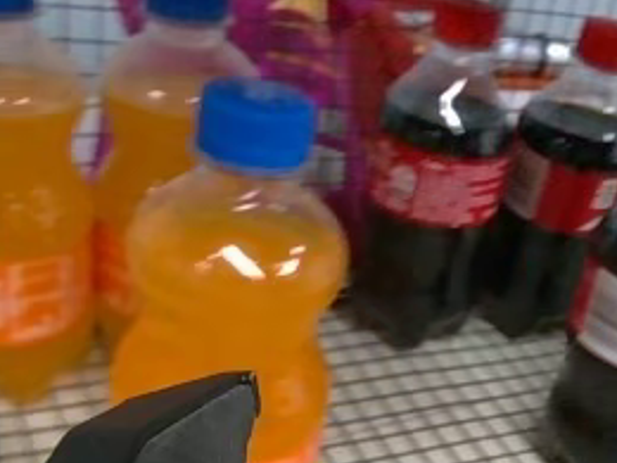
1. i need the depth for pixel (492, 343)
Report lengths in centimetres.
About 44.4 cm
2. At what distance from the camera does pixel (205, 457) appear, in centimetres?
About 9.0 cm
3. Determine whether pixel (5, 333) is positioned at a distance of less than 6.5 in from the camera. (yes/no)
No
